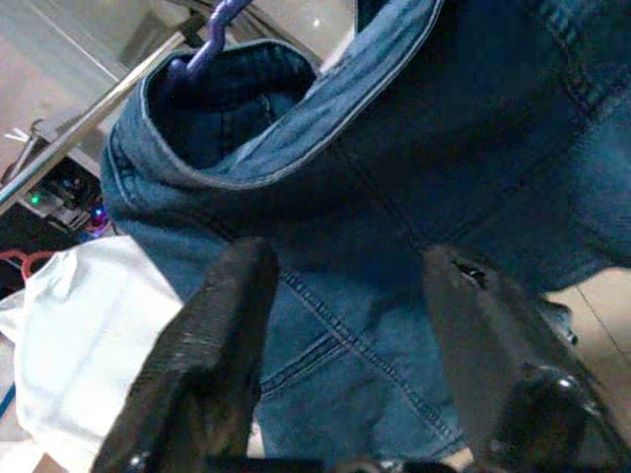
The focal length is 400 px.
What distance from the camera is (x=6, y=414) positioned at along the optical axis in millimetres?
415

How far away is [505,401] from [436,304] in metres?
0.03

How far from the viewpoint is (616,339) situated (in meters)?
0.78

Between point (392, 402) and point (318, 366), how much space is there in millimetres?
68

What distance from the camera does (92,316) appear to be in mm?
492

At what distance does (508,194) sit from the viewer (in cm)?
25.4

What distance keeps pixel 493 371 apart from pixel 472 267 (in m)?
0.02

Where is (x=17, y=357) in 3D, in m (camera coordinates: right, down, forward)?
(-0.309, 0.124, 0.407)

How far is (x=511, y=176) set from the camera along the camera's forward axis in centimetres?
24.7

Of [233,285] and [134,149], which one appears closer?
[233,285]

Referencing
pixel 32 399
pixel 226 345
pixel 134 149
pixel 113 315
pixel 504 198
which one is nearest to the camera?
pixel 226 345

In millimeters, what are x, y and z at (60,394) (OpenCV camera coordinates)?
(-263, 161, 405)

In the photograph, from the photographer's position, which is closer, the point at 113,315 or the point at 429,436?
the point at 429,436

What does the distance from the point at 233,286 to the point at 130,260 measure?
605 mm

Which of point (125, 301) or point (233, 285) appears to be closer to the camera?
point (233, 285)

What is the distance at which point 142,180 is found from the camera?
185mm

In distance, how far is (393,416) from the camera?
29.0 centimetres

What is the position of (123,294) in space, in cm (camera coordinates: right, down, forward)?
(-27.1, 8.0, 55.4)

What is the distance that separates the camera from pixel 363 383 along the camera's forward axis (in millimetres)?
275

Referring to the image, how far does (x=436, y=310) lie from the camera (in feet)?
0.30

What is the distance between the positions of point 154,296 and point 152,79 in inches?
18.82

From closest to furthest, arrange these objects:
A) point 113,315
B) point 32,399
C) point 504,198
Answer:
point 504,198, point 32,399, point 113,315

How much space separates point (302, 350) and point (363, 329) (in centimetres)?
4.1
